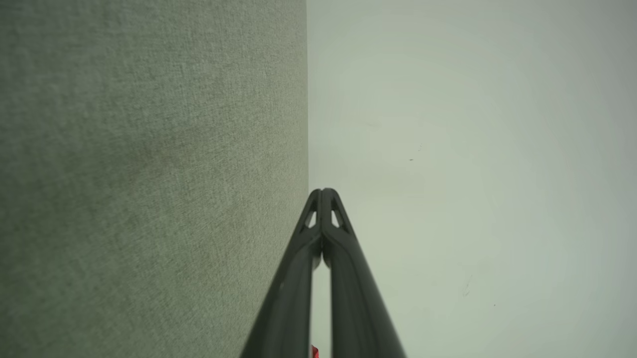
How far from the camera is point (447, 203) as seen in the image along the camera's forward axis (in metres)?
0.36

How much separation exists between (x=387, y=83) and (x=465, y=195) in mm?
205

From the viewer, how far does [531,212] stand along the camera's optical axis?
1.125 feet

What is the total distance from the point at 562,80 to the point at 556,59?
0.03 m

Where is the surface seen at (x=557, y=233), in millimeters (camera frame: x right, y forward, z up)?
(374, 352, -93)

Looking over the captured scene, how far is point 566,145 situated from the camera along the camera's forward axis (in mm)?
324

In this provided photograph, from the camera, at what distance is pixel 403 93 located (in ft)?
1.11

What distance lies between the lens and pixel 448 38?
32.1cm

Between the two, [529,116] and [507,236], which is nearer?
[529,116]

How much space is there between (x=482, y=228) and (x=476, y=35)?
0.28m

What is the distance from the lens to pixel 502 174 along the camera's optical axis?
1.128ft

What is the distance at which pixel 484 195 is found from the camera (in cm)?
35.8

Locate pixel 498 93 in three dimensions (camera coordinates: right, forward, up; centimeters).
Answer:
(25.2, 32.0, 10.9)

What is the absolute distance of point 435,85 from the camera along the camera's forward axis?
1.078 ft

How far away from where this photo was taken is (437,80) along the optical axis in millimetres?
327

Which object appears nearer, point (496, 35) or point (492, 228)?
point (496, 35)

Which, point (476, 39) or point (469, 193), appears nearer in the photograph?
point (476, 39)

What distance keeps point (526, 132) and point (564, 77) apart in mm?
92

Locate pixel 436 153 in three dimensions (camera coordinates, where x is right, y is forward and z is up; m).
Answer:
(0.176, 0.348, 0.028)

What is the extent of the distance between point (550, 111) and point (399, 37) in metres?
0.23

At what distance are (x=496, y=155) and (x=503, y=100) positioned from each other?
0.249 feet
